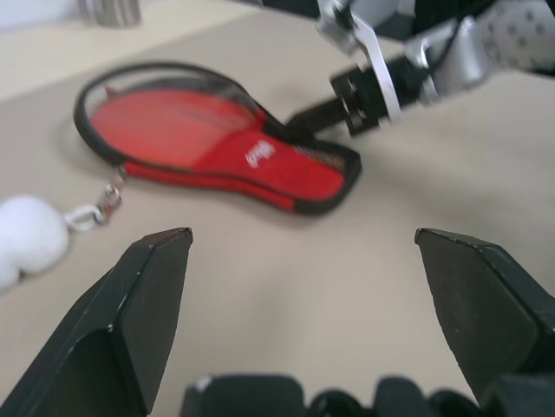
**Question:** If you stretched a string from the surface at column 517, row 370 straight to the small metal clasp at column 108, row 195, how long would it be? Measure in cm.
**Answer:** 27.3 centimetres

**Question:** If you stretched a string from the surface at column 231, row 183 straight to the surface at column 120, row 178, how long would it be? Measure in cm.
**Answer:** 9.3 centimetres

**Question:** If you stretched a string from the surface at column 183, row 213 straight to the surface at column 175, row 293, how long would it be? Measure in cm.
**Answer:** 18.5 centimetres

**Question:** If you stretched a string from the surface at column 167, row 180 straight to the surface at column 405, row 62, how long would it be? Measure in cm.
**Answer:** 22.2 centimetres

**Question:** Need depth of the surface at column 167, row 180 from the camera. Measure in cm.
**Answer:** 28.2 centimetres

